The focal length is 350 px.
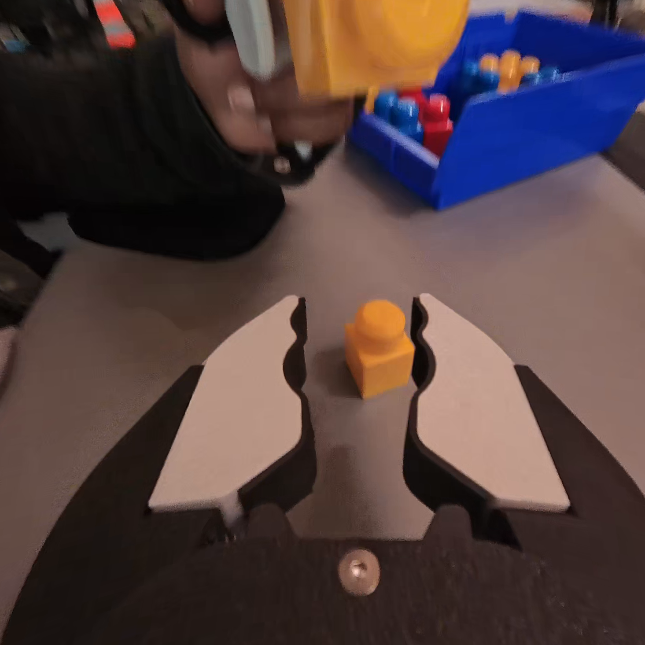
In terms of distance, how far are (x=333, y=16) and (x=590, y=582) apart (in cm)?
11.9

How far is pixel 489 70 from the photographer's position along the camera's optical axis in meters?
0.402

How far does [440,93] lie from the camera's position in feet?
1.488

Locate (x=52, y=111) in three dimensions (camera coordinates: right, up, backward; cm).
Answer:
(-19.3, 15.4, -28.2)

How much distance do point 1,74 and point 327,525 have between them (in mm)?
383

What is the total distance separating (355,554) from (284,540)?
1.1cm

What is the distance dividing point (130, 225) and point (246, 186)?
10.3 centimetres

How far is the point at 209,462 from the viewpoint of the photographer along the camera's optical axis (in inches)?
2.80

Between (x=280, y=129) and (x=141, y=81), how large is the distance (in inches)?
5.05

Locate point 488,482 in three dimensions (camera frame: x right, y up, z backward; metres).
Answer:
(0.031, -0.029, -0.062)

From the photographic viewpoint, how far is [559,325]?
0.781 ft

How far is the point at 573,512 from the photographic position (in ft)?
0.184

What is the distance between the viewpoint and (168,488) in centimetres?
6.7

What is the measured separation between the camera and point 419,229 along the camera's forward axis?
0.318 metres

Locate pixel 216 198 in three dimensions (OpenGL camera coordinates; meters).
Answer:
(-0.093, 0.114, -0.338)

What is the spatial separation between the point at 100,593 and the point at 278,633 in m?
0.028

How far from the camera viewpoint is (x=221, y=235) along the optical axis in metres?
0.307

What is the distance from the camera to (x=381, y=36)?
2.95 inches
